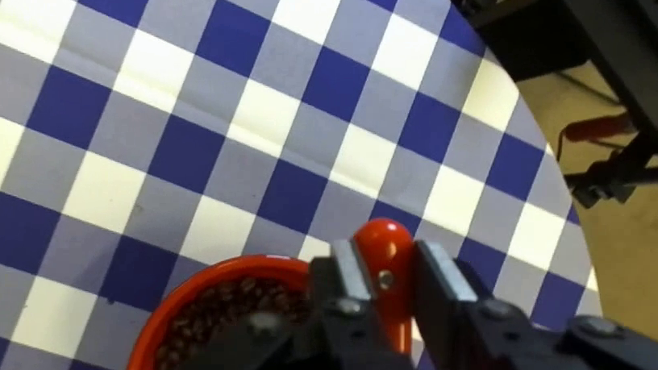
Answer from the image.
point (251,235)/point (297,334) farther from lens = point (251,235)
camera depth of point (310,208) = 0.428 m
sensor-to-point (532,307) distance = 0.490 m
